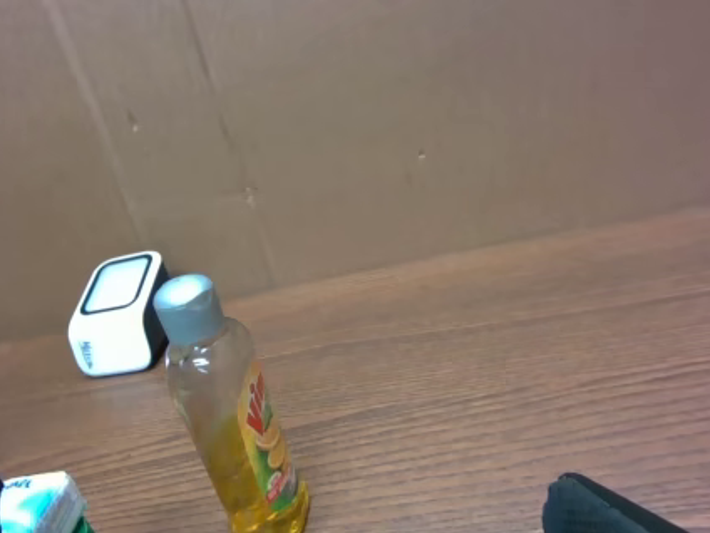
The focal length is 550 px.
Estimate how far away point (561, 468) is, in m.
0.311
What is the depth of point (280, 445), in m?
0.307
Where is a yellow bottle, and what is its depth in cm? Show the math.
Pixel: (218, 391)
Edge pixels: (189, 429), (271, 399)
Apparent size = sqrt((271 - 189)^2 + (429 - 399)^2) = 87 px
Physical size ≈ 4.7 cm
Depth = focal length * physical size / apparent size = 550 * 4.7 / 87 = 29.7 cm
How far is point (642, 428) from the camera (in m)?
0.319
